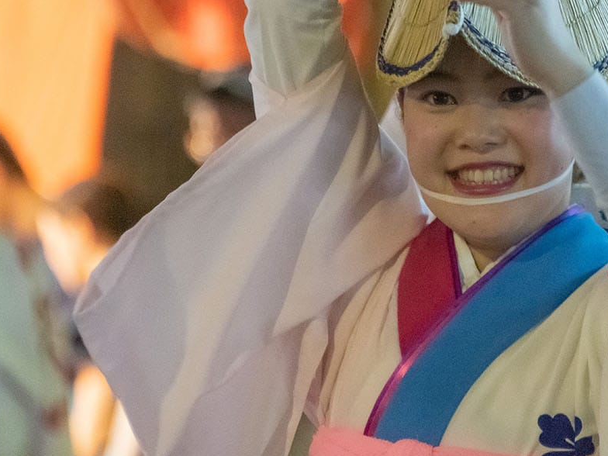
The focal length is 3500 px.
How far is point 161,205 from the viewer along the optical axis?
17.5ft

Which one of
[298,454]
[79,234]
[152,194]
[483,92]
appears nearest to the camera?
[483,92]

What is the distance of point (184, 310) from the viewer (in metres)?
5.34

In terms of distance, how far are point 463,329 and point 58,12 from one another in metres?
11.4

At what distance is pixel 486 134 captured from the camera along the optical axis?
5.04m

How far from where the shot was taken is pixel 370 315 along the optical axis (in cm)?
542

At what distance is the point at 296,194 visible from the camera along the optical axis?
5.34m

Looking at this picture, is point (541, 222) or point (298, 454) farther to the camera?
point (298, 454)

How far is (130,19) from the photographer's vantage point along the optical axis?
53.7 ft

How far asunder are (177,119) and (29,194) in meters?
7.72

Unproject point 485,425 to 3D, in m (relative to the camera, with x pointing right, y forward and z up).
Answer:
(0.26, 4.97, -0.28)

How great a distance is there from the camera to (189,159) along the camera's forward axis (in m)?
16.7

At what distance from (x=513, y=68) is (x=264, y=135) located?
603 millimetres

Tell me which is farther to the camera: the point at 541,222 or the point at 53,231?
the point at 53,231

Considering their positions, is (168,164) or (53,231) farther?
(168,164)

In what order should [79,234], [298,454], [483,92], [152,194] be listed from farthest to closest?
[152,194] > [79,234] > [298,454] > [483,92]

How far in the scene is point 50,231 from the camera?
15287 millimetres

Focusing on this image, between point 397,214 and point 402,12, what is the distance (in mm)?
469

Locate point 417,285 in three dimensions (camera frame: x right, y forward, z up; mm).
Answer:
(172, 5306, -86)

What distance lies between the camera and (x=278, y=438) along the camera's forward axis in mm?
5509

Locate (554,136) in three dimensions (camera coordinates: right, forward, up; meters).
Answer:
(0.36, 5.10, 0.13)

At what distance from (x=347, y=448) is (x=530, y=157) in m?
0.50

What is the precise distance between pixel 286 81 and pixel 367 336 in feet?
1.34
